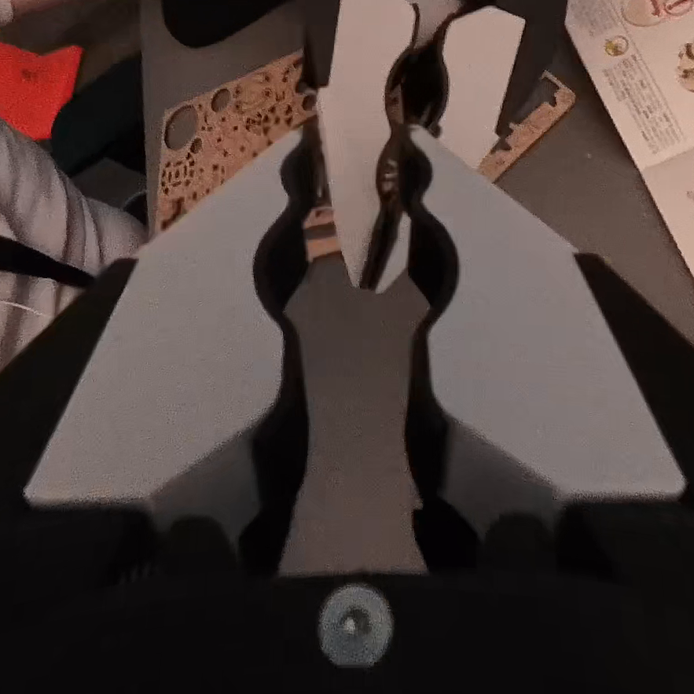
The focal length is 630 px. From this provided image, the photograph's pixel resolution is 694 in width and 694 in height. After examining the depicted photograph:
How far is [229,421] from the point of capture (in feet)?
0.247

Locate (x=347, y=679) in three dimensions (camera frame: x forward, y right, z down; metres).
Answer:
(0.056, 0.000, 0.023)

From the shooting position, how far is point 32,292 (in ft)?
1.516

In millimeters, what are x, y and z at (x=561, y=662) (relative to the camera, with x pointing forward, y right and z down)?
(55, 16, 22)

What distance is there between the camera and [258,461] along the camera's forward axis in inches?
3.00

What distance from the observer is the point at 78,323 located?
8.6cm

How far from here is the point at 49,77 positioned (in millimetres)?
1753

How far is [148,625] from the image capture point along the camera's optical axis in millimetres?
58

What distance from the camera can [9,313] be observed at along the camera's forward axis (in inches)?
17.53

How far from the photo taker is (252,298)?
0.291 feet

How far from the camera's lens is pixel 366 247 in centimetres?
19.8
